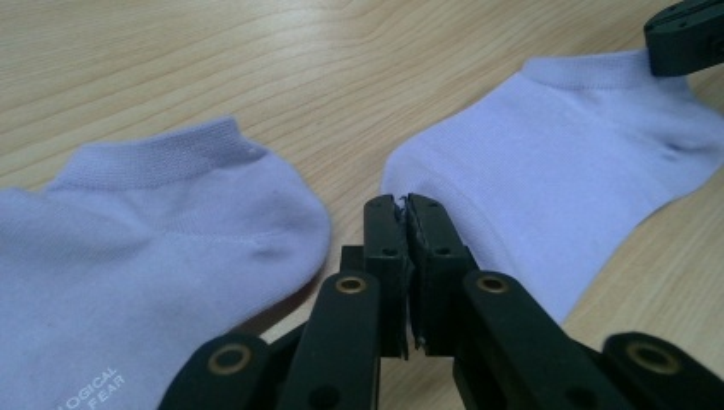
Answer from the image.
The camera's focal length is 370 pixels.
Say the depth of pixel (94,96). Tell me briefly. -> Around 14.8 cm.
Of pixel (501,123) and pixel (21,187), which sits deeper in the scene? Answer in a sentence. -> I'd go with pixel (501,123).
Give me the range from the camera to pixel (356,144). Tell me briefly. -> Roughly 15.3 cm.
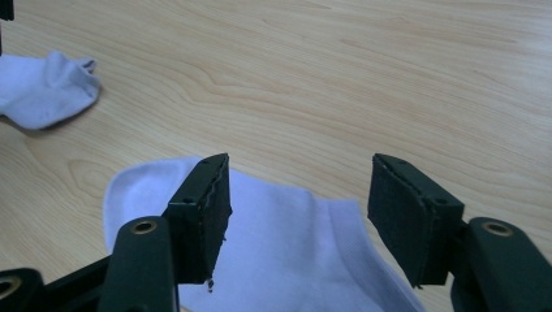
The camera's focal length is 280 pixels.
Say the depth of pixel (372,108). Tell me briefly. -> Around 21.0 cm.
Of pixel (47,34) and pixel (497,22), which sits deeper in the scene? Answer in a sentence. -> I'd go with pixel (47,34).
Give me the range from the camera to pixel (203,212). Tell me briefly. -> Roughly 7.0 cm.
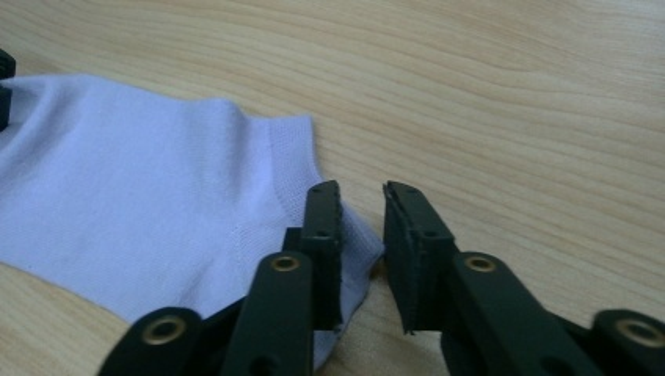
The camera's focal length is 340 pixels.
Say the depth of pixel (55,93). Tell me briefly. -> Around 14.3 cm.
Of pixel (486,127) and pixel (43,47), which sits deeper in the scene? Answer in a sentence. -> I'd go with pixel (43,47).
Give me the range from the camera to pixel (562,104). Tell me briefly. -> Roughly 13.3 cm.
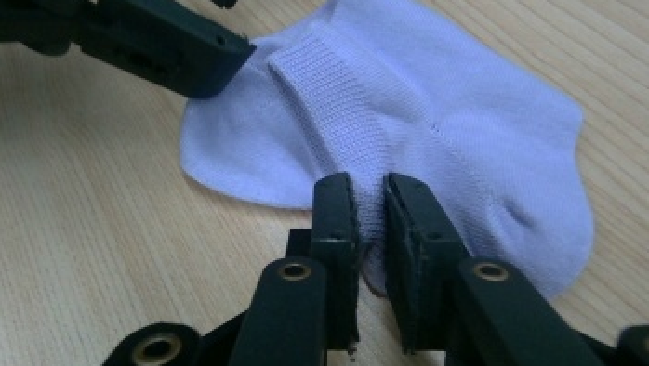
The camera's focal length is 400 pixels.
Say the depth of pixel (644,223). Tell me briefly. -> Around 10.7 cm.
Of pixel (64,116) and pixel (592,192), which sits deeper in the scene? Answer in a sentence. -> I'd go with pixel (64,116).
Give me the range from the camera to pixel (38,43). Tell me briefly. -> Roughly 9.5 cm.
